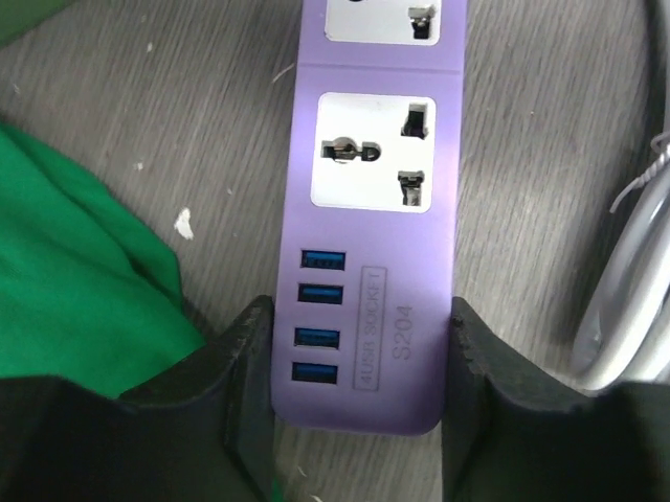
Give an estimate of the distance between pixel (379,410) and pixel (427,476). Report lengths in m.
0.054 metres
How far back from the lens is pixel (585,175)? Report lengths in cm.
15.1 centimetres
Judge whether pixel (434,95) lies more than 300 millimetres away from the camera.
nope
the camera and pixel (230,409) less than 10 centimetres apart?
yep
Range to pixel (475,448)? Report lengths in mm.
78 millimetres
